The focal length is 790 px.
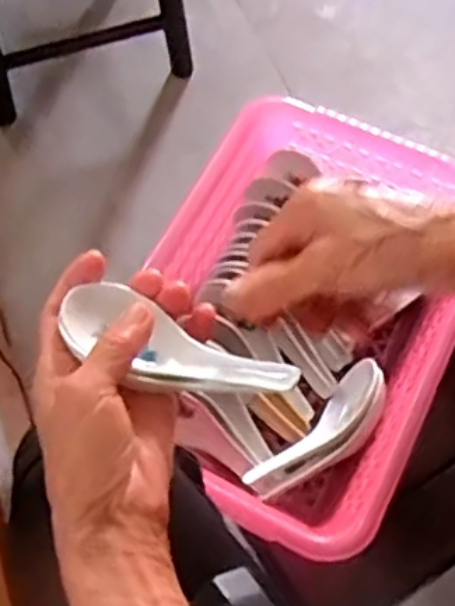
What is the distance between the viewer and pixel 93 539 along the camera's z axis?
1.118 feet

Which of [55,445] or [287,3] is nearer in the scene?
[55,445]

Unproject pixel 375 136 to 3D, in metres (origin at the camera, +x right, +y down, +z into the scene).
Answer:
(0.117, -0.132, 0.623)

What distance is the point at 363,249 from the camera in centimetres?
35.5

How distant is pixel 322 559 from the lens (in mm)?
498

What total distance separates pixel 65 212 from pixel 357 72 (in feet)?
1.439

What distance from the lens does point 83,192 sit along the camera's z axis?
1.022 meters

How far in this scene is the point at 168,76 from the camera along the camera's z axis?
103.3 cm

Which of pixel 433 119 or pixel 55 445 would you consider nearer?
pixel 55 445

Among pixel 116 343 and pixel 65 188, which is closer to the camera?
pixel 116 343

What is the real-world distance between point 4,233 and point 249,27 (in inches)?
17.50

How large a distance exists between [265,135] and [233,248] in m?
0.104

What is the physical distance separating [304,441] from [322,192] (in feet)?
0.853

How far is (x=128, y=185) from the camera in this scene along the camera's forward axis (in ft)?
3.347

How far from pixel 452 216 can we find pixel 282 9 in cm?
82.7

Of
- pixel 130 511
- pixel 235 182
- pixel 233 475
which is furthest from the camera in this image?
pixel 235 182

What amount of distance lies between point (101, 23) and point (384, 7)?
1.329ft

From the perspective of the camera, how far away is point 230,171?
0.644m

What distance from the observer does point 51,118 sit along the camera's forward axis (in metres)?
1.048

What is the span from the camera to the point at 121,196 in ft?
3.331

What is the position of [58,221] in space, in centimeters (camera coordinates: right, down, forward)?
(-22.0, -10.5, 100.9)

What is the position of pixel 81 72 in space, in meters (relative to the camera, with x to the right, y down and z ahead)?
(-0.199, -0.315, 1.051)

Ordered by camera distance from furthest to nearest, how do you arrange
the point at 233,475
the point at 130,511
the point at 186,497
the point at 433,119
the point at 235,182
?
1. the point at 433,119
2. the point at 235,182
3. the point at 233,475
4. the point at 186,497
5. the point at 130,511
